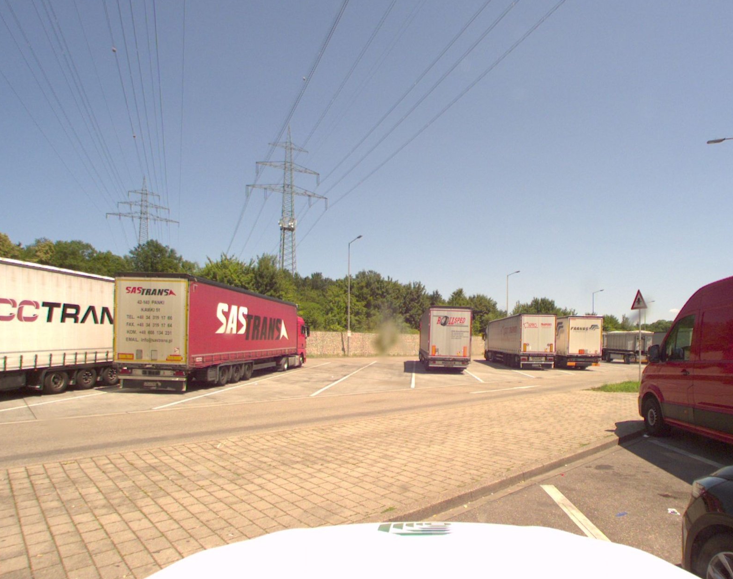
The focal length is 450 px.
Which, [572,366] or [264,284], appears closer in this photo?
[572,366]

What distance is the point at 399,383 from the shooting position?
20038 mm

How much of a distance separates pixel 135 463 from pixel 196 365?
11094mm

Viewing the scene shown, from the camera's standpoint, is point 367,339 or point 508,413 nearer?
point 508,413

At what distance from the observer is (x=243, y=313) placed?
20262 millimetres

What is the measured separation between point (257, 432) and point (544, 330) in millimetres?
27481

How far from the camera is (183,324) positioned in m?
15.3

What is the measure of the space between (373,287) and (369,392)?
4158 cm

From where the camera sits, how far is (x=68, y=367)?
1586cm

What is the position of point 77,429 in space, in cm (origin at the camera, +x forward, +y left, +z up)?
(929, 570, -278)

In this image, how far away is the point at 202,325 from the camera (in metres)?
16.0

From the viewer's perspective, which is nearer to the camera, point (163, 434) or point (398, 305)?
point (163, 434)

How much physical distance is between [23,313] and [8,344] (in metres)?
1.04

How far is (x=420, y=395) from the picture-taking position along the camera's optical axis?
14831mm

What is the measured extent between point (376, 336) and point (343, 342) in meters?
4.84

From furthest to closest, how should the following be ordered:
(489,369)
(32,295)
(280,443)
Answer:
(489,369) > (32,295) > (280,443)

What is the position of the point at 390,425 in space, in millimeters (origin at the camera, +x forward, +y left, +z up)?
(8091, -469, -2484)

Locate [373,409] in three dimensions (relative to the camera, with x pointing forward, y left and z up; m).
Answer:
(11.35, -0.21, -3.04)

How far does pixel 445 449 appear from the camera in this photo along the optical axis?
609cm

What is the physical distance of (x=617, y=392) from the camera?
43.4 ft

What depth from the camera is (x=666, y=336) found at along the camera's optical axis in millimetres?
7228

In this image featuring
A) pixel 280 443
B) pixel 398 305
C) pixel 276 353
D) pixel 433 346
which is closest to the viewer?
pixel 280 443

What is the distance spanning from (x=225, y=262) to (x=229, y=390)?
1220 inches
